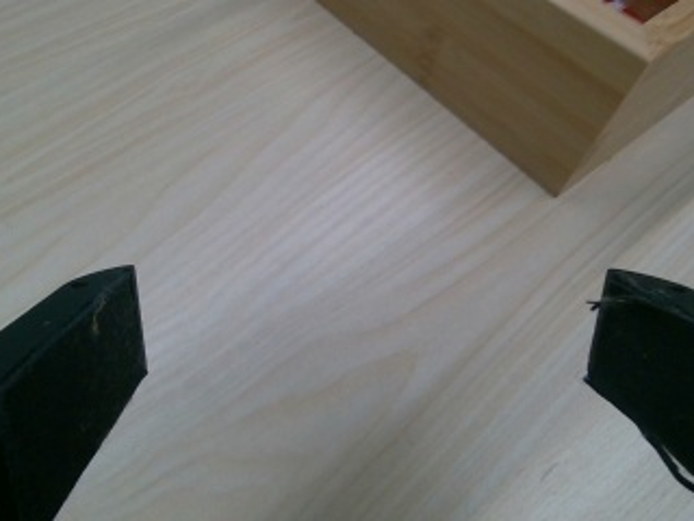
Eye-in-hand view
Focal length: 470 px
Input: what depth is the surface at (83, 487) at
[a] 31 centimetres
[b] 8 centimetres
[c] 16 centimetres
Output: [c] 16 centimetres
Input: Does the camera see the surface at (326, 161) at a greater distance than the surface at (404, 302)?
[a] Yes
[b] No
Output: [a] Yes
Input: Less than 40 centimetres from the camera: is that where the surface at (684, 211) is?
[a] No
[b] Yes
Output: [b] Yes
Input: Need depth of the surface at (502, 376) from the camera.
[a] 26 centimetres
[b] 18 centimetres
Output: [b] 18 centimetres
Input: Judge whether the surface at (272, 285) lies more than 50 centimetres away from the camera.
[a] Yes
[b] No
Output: [b] No
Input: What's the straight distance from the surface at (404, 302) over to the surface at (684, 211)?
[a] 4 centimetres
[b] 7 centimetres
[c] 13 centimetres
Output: [c] 13 centimetres
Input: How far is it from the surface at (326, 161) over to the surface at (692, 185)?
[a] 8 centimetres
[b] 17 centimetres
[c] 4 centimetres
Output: [b] 17 centimetres
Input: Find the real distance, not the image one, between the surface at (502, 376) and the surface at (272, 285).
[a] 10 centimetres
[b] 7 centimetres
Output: [a] 10 centimetres
